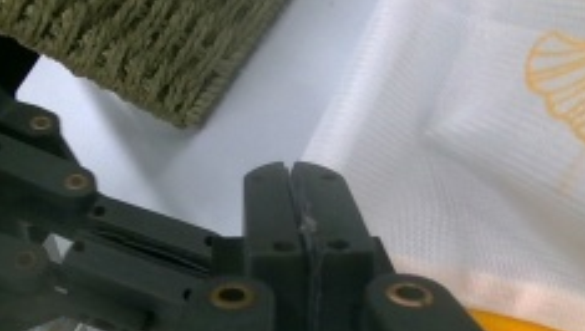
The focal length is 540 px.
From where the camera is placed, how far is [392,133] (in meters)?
0.169

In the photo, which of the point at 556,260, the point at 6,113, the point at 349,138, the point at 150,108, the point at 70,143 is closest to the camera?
the point at 556,260

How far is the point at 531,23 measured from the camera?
154 millimetres

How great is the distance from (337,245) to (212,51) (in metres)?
0.160

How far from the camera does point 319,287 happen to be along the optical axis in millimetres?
80

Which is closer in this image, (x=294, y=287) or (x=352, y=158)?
(x=294, y=287)

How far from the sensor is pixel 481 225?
0.142 meters

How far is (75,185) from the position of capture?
0.145m

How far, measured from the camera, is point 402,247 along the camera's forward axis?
0.508ft

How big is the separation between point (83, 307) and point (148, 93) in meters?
0.110

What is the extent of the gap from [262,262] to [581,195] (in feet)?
0.284

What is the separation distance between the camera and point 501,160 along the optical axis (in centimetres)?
14.5

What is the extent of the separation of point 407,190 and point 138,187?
5.76 inches

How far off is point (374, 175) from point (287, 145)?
0.044 m

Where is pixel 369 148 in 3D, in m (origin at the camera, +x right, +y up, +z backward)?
(0.023, 0.005, -0.171)

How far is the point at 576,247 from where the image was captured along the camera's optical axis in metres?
0.127

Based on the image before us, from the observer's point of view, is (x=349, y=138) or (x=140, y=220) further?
(x=349, y=138)

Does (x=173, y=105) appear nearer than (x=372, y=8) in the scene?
No

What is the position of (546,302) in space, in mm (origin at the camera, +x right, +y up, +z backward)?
(57, -31, -127)

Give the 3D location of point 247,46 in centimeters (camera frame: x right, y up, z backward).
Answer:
(-2.0, 5.1, -23.2)

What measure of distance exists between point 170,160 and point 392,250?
0.128m

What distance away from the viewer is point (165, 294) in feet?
0.433

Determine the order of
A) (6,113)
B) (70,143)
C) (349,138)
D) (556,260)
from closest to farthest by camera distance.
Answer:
(556,260) → (6,113) → (349,138) → (70,143)
